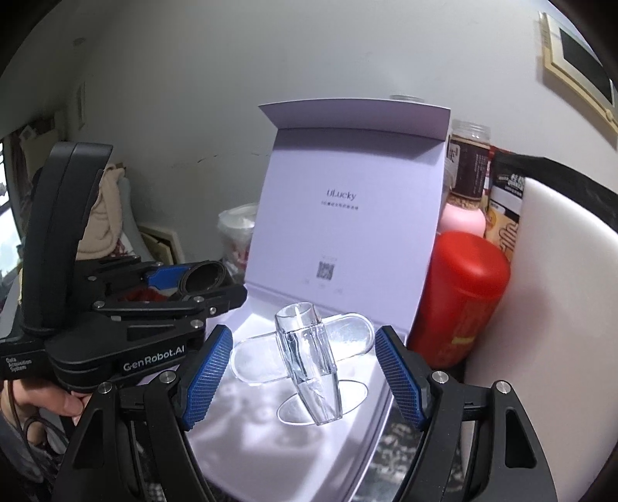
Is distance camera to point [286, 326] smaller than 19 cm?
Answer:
Yes
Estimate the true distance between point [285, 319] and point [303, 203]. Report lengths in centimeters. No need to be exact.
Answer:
They're about 19 cm apart.
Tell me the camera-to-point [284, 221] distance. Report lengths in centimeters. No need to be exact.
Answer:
About 29 cm.
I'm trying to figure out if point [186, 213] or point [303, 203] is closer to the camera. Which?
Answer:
Point [303, 203] is nearer the lens.
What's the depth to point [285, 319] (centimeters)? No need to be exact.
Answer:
12 cm from the camera.
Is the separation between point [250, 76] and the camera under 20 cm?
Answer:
No
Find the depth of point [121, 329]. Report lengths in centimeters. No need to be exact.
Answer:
I'd estimate 8 cm.
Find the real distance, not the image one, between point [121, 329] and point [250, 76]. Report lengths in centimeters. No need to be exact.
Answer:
~54 cm
